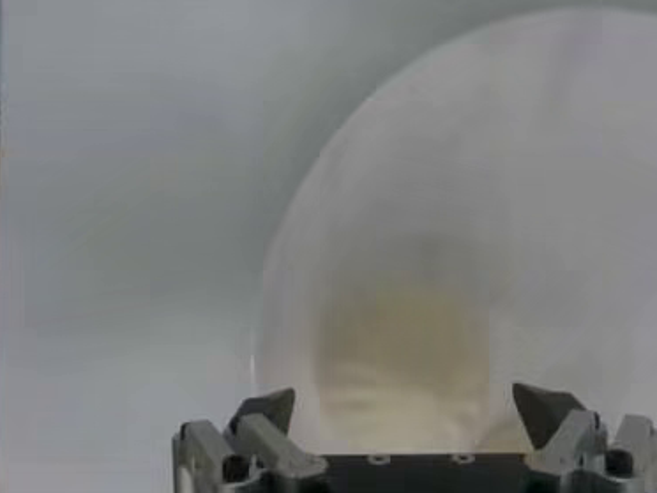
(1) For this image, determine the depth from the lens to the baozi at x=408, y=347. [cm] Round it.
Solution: 27
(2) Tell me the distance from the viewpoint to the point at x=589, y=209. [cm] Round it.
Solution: 27
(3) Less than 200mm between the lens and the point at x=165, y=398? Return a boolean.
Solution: false
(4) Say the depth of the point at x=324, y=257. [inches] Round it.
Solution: 10
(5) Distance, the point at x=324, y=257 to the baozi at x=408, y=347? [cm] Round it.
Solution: 6
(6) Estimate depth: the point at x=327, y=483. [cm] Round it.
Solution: 15
